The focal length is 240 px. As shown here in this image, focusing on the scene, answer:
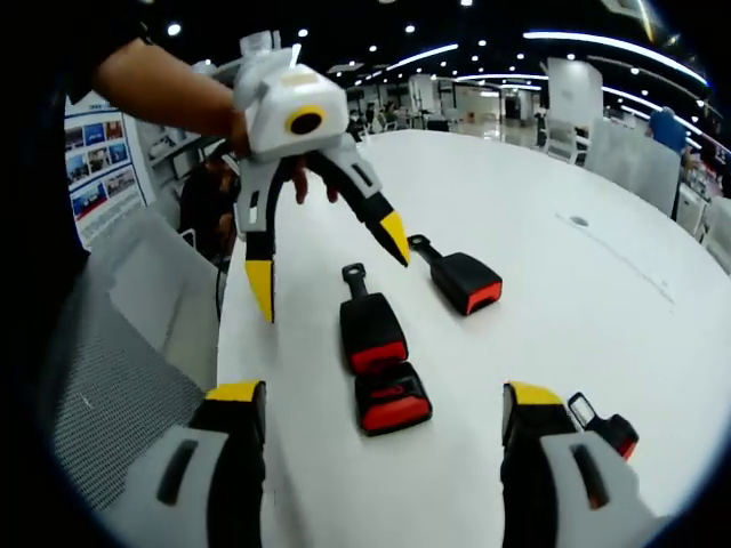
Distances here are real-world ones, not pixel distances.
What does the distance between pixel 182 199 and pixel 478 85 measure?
6531 millimetres

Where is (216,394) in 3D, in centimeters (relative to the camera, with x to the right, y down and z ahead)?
(-6.7, 4.9, 7.8)

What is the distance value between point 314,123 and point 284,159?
0.047 metres

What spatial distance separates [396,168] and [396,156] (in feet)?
0.607

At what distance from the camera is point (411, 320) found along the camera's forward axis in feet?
0.763

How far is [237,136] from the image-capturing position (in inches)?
6.25

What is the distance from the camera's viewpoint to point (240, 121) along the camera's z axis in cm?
15.4

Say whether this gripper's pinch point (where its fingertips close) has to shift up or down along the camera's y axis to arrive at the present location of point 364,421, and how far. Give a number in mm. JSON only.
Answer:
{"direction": "down", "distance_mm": 32}

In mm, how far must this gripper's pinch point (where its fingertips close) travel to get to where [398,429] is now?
51

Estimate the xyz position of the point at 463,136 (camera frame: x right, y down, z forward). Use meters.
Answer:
(0.492, -0.792, 1.095)

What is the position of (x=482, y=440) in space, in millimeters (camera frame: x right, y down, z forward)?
(79, 117, 134)

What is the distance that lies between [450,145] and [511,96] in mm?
5626

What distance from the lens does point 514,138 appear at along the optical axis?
13.561ft

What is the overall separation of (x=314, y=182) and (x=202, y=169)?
122.6 cm

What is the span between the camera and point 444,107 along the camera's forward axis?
4.913m

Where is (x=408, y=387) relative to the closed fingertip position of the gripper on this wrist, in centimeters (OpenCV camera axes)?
(2.0, 1.2, 2.7)

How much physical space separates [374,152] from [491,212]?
0.729 metres

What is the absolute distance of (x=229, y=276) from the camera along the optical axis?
13.91 inches

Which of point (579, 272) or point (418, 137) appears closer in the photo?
point (579, 272)

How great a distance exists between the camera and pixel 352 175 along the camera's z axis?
0.609ft

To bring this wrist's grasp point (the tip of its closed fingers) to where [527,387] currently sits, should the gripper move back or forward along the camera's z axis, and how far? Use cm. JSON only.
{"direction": "back", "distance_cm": 4.0}

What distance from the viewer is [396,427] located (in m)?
0.144

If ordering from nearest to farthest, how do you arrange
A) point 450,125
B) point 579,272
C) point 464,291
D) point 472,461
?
point 472,461, point 464,291, point 579,272, point 450,125

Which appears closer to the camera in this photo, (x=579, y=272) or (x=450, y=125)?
(x=579, y=272)

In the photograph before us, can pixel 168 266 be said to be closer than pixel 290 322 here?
No

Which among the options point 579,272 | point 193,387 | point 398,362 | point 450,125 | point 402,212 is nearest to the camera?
point 398,362

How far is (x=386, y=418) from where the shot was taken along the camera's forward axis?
140 mm
